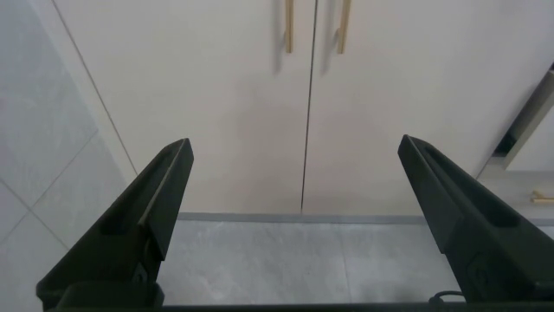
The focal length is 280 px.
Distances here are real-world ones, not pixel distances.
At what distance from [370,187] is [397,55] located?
33.7cm

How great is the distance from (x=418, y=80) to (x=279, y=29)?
10.21 inches

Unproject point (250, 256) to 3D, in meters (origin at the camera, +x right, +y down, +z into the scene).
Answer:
(-0.076, 0.280, 0.810)

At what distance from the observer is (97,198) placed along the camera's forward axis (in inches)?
23.95

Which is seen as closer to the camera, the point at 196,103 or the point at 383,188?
the point at 196,103

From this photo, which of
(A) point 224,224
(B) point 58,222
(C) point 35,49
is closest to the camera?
(C) point 35,49

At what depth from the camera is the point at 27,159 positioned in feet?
1.467

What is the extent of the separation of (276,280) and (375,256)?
290mm

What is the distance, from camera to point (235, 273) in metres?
0.774

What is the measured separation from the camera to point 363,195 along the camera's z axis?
718mm

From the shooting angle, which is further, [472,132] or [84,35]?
[472,132]

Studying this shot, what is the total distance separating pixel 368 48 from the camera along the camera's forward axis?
1.502 feet

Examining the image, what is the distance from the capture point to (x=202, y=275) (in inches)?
30.34

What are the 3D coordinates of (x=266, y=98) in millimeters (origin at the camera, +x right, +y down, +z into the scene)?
(-21, -113, 529)

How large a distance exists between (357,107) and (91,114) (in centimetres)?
53.4

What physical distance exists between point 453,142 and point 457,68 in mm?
173

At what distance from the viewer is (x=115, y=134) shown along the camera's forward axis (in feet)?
1.992

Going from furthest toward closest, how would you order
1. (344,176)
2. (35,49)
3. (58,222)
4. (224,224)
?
(224,224) > (344,176) > (58,222) > (35,49)

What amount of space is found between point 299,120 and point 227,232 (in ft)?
1.544

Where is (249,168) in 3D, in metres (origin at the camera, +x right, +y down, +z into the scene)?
(-0.064, 0.023, 0.661)

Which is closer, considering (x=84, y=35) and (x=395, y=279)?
(x=84, y=35)

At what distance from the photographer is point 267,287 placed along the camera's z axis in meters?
0.747

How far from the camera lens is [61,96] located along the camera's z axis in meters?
0.502
